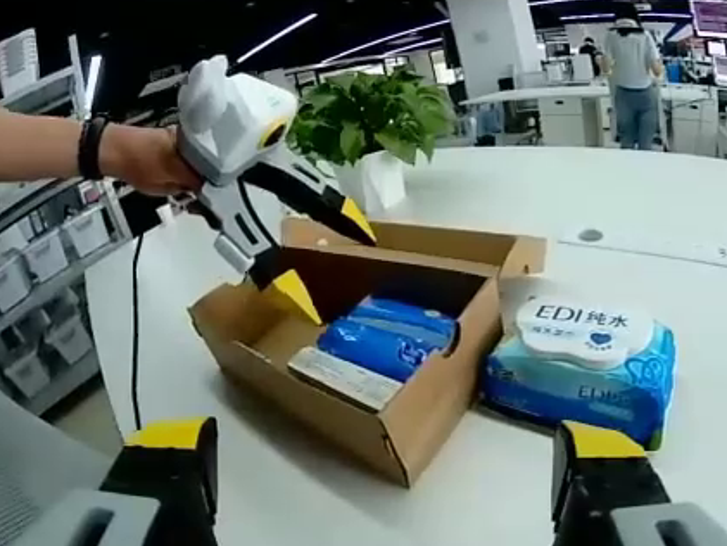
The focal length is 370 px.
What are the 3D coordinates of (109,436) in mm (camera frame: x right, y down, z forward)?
(-1316, 853, 1406)

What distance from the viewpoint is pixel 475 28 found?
423.1 centimetres

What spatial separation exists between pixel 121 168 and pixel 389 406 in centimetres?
28.0

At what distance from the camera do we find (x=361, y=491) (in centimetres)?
23.4

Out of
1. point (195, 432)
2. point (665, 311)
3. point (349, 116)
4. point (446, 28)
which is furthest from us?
point (446, 28)

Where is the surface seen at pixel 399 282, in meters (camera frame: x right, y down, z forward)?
(0.035, 0.009, 0.348)

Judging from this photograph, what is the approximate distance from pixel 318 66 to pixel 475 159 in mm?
5855

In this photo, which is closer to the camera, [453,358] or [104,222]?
[453,358]

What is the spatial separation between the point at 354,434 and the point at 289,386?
6.2cm

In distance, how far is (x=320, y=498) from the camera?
236 millimetres

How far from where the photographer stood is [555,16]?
4719 millimetres

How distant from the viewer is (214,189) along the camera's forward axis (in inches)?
9.45

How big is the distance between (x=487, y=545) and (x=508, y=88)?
17.395 feet

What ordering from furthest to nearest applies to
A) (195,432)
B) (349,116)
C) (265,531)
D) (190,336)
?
1. (349,116)
2. (190,336)
3. (265,531)
4. (195,432)

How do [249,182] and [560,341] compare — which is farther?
[249,182]

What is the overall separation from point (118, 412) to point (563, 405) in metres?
0.494

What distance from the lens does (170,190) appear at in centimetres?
27.1

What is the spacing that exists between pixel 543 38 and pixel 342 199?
23.502 ft

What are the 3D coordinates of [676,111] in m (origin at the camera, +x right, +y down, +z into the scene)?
(2.383, -1.213, 1.809)

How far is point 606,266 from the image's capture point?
14.85 inches

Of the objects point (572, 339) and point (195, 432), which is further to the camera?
point (572, 339)

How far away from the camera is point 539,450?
219mm

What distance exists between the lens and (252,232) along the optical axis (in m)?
0.253
